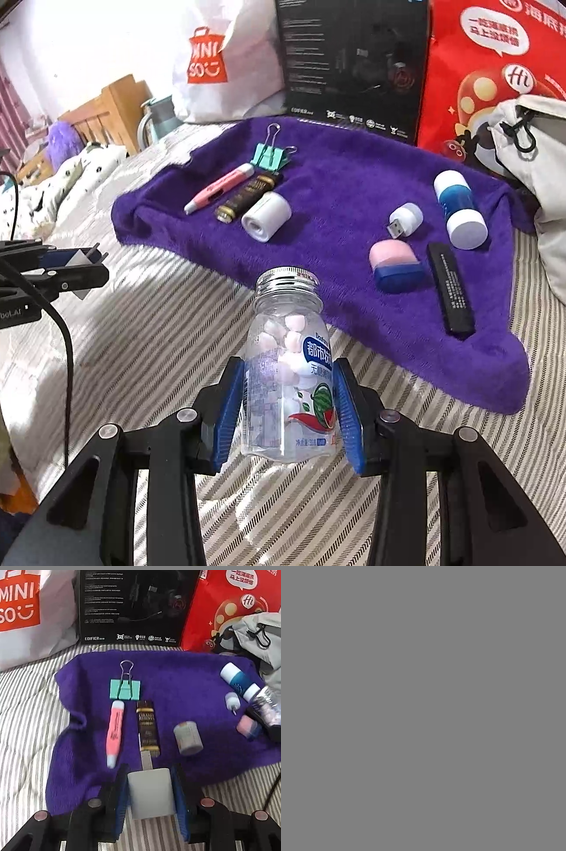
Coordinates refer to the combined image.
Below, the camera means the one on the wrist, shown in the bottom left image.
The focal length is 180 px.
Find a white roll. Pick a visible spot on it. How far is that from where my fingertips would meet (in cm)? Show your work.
Where the fingertips would meet: pixel (149, 769), depth ≈ 13.1 cm
White roll: pixel (187, 738), depth ≈ 19.8 cm
Ahead = object depth - fingertip depth = 19.8 - 13.1 = 6.7 cm
Right of the fingertips ≈ 4.2 cm
Down from the fingertips ≈ -1.7 cm
Distance = √(ahead² + right² + down²) = √(6.7² + 4.2² + (-1.7)²) = 8.1 cm
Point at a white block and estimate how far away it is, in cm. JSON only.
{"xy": [150, 792], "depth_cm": 9.8}
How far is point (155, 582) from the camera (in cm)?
24.4
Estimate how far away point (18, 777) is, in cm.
16.5
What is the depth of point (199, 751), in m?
0.21
